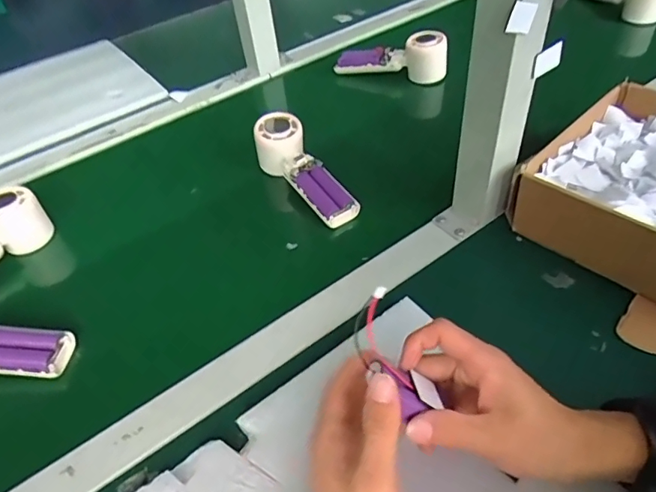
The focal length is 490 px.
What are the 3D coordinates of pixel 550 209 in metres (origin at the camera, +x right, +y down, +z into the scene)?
(0.200, -0.033, 0.444)

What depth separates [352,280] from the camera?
458 millimetres

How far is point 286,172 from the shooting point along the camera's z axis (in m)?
0.567

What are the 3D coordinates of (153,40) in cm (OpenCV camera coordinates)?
(-37.7, -44.4, 106.5)

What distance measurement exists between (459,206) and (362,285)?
0.432 ft

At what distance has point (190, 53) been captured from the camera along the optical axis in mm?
1053

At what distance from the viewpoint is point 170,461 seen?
0.363m

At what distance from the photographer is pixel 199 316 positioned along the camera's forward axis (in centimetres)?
61.0

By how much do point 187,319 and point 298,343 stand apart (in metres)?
0.227

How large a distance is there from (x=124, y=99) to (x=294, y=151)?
326mm

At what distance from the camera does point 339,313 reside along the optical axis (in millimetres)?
447

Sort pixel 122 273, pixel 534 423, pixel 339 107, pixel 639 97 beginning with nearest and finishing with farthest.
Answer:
pixel 534 423
pixel 639 97
pixel 122 273
pixel 339 107

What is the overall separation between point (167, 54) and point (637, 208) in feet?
3.199

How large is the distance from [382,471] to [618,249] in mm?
279

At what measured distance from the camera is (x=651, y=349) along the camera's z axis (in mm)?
392

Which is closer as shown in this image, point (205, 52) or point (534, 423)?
point (534, 423)

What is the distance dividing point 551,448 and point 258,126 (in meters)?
0.439

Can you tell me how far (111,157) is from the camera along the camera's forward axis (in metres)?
0.630

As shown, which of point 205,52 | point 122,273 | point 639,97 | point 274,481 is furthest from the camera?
point 205,52

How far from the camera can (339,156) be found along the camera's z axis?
0.853m

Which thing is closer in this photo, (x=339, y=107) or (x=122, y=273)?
(x=122, y=273)

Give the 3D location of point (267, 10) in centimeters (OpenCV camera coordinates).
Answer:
(-8.6, -33.5, 70.2)

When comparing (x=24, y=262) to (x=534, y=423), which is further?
(x=24, y=262)
